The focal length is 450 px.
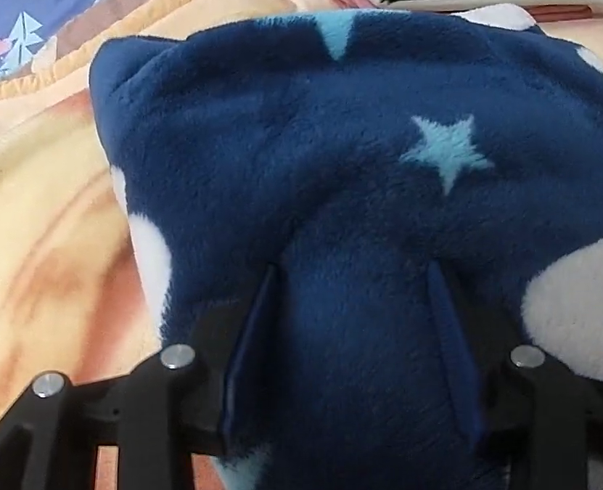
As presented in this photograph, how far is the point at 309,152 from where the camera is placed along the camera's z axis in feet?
0.373

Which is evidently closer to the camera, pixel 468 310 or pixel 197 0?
pixel 468 310

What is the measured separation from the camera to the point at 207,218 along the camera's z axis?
0.374 ft

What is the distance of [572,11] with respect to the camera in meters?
0.276

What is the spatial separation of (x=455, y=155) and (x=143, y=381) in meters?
0.091

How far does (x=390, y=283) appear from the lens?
0.097m

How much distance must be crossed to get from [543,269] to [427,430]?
45mm

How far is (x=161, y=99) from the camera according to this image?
13.8cm

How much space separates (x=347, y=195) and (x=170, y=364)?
0.058 metres

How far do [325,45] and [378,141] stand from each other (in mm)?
48

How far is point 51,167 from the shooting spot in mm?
269

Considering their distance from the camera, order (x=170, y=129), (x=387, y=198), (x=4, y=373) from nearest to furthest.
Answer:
(x=387, y=198) < (x=170, y=129) < (x=4, y=373)

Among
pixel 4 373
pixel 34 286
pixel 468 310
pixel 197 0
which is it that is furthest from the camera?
pixel 197 0

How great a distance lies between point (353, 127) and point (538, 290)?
0.064m

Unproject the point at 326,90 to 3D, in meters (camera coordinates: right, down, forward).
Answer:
(0.007, -0.046, 0.128)

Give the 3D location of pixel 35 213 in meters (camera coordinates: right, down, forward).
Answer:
(-0.165, -0.012, 0.242)

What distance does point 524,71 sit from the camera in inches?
5.30

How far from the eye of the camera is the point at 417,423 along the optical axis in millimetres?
82

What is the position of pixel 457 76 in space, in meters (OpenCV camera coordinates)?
(0.050, -0.053, 0.130)

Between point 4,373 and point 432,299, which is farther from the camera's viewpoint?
point 4,373

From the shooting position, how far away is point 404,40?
0.139m

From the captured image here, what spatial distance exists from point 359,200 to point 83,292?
0.525 ft

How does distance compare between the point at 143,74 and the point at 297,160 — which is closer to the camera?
the point at 297,160
